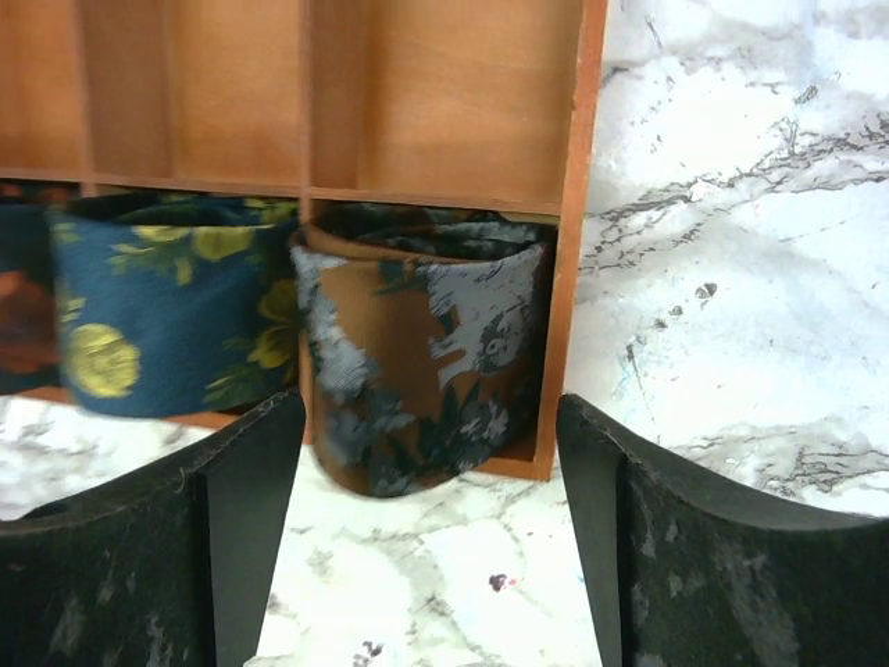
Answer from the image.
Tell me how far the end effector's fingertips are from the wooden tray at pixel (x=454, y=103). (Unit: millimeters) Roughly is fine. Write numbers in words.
one hundred twenty-two millimetres
